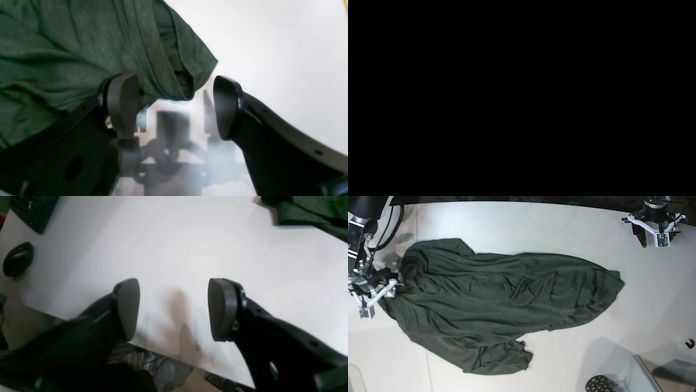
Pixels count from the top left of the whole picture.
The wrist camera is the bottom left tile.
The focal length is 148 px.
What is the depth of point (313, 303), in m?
0.13
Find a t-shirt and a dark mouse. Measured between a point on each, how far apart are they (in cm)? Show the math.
T-shirt: pixel (312, 212), depth ~ 13.8 cm
Dark mouse: pixel (17, 258), depth ~ 31.8 cm
Gap across the image ~ 47.9 cm
Depth gap = 31.8 - 13.8 = 18.0 cm
Distance = sqrt(gap across the image**2 + depth gap**2) = sqrt(47.9**2 + 18.0**2) = 51.2 cm
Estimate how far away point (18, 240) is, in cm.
40.1
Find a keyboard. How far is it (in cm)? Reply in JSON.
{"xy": [32, 209], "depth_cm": 33.0}
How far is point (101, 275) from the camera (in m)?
0.25
